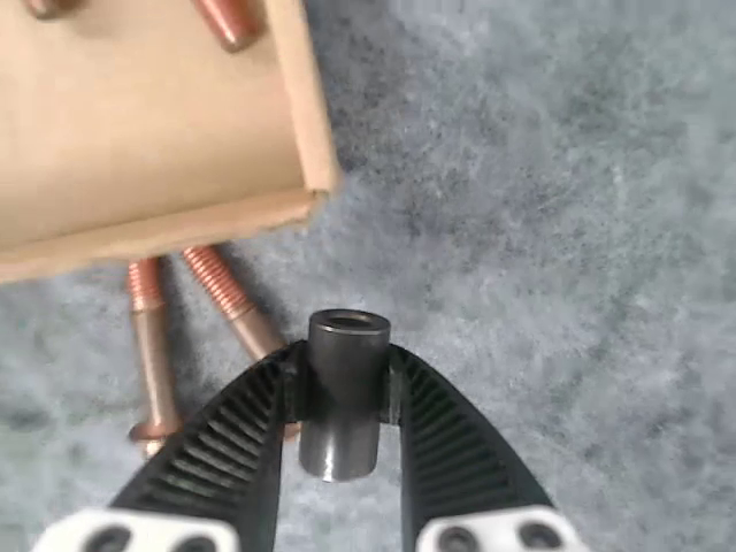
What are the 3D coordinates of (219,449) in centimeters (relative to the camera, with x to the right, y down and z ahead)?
(-2.5, 3.1, 9.2)

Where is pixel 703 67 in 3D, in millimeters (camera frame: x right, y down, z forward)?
(86, -52, 131)

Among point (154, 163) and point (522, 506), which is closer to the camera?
point (522, 506)

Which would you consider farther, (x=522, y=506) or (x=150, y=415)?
(x=150, y=415)

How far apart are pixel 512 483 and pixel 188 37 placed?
0.424 feet

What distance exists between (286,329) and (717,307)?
12.4cm

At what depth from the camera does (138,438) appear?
0.153 metres

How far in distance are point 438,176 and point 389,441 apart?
8.4cm

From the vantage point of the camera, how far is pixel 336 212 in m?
0.148

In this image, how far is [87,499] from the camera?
0.589 ft

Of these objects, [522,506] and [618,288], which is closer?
[522,506]

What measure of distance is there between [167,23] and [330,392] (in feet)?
0.340

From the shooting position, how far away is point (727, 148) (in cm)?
13.6

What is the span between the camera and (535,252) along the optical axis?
147 mm

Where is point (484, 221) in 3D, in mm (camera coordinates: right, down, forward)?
(34, -14, 146)

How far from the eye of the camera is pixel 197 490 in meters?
0.083

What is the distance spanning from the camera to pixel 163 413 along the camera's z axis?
0.152 meters

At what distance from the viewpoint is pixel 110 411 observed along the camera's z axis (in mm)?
169

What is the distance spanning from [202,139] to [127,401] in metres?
0.088

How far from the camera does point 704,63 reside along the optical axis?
0.131m

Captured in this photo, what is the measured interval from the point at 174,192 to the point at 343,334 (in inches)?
2.73
